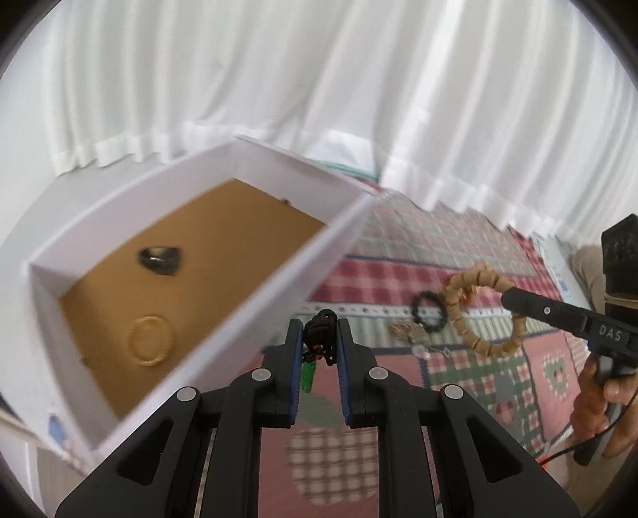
Tell me if the point at (x=137, y=166) is beyond 33 cm from the camera.
yes
Tell me if the white box at (x=275, y=287) is beyond 30 cm from the camera.
no
Tell me if the point at (x=331, y=406) is beyond 56 cm from the camera.
no
Tell me if the point at (x=383, y=312) is beyond 60 cm from the camera.
no
Tell me if the plaid cloth at (x=487, y=382) is beyond 15 cm from the camera.
yes
Tell me if the point at (x=463, y=94) is beyond 18 cm from the camera.
yes
How far away from the viewer does the point at (x=470, y=377) sit, in cm? Tell me briefly.
Depth: 27.6 cm.
Estimate how far from the lens the point at (x=154, y=130) is. Use cm. Answer in a sentence.
It's roughly 48.9 cm from the lens.
